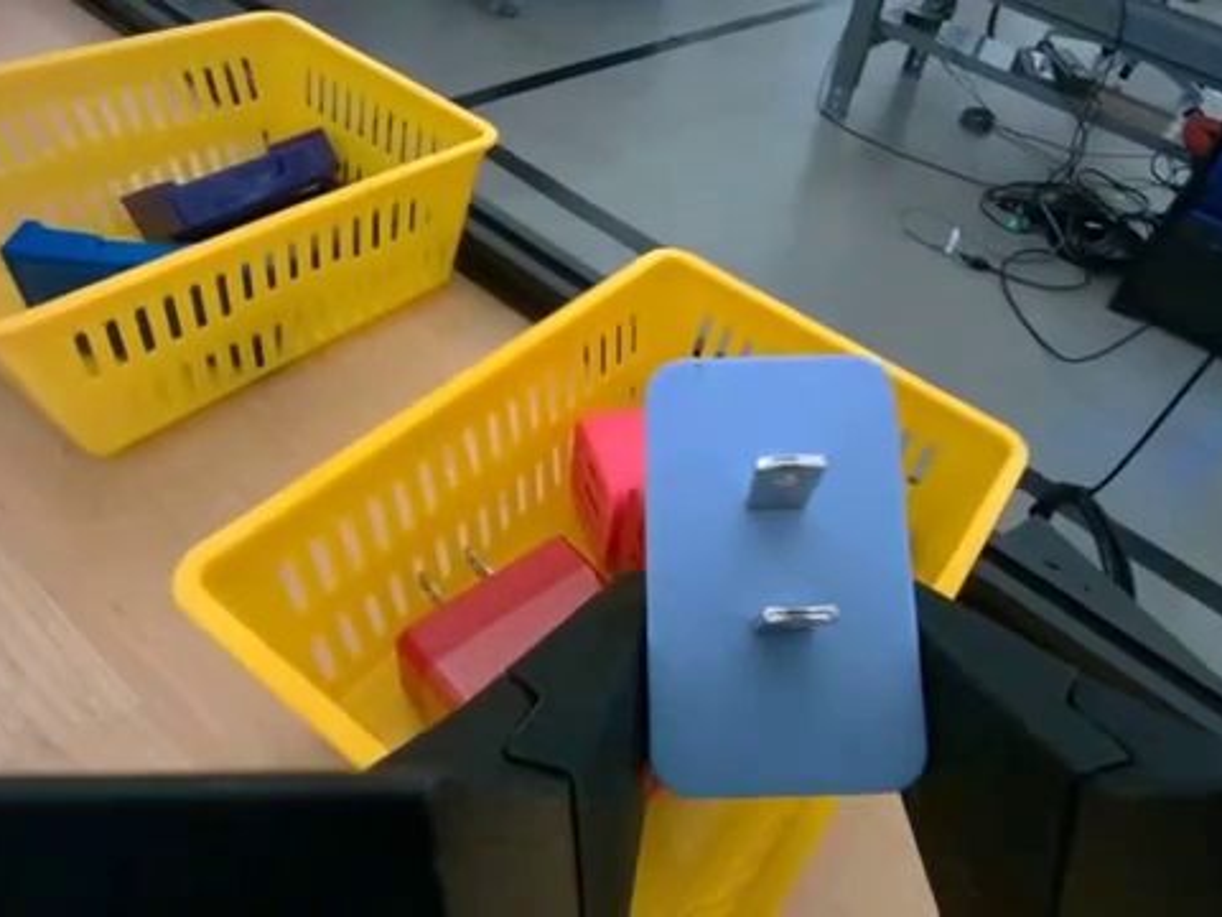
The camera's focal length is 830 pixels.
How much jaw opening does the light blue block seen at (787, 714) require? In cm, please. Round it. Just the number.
3
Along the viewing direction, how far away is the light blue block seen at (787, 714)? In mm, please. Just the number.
83
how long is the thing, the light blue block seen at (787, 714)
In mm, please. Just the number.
46
